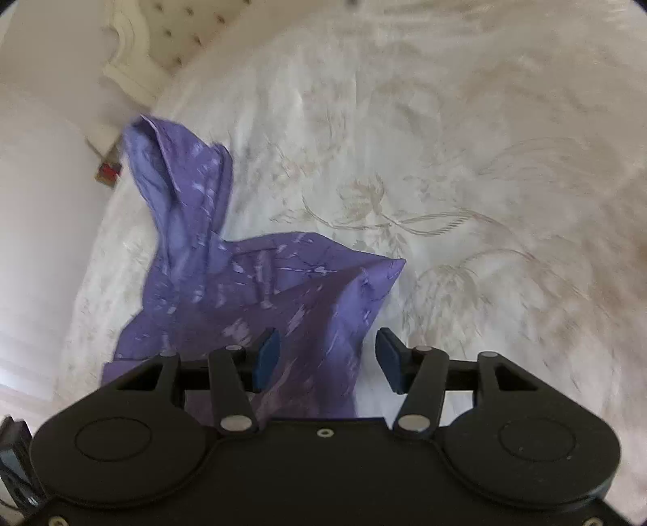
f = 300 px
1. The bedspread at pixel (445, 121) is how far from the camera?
20.1cm
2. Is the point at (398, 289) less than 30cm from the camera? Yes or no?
Yes
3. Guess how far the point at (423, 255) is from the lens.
18.0cm
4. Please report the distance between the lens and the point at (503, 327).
13.6cm
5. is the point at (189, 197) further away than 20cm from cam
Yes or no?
Yes
